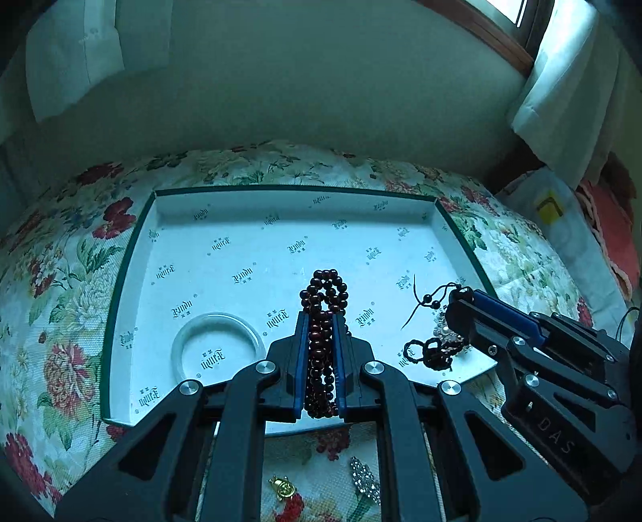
What's the length of the vector from the surface at (x=267, y=118) to the surface at (x=496, y=393)? Report lengths in centimeters.
=> 51.2
depth of the surface at (x=510, y=253)
Report lengths in centimeters.
=> 31.6
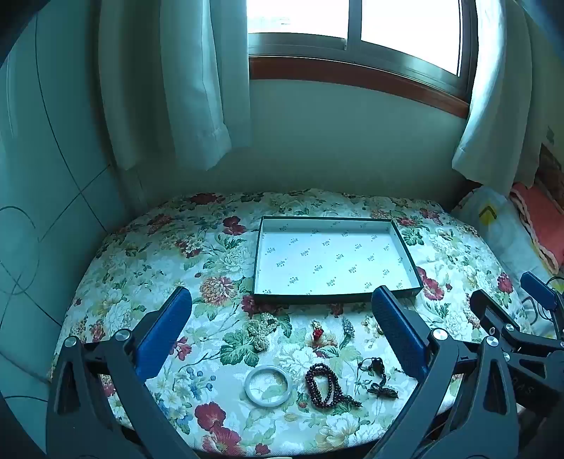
What's the length of the vector from the surface at (x=110, y=168) to the surface at (x=253, y=42)? Report lengths in centimeters.
=> 64.3
depth of the surface at (x=242, y=328)
Report lengths in centimeters.
=> 33.5
